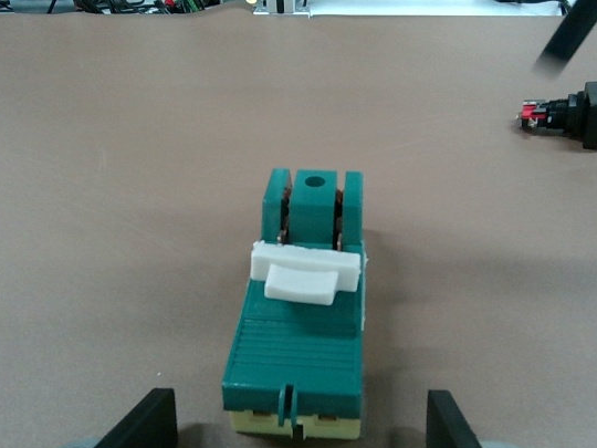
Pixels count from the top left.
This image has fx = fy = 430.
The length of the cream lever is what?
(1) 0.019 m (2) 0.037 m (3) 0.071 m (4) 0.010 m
2
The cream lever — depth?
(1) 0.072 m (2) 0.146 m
2
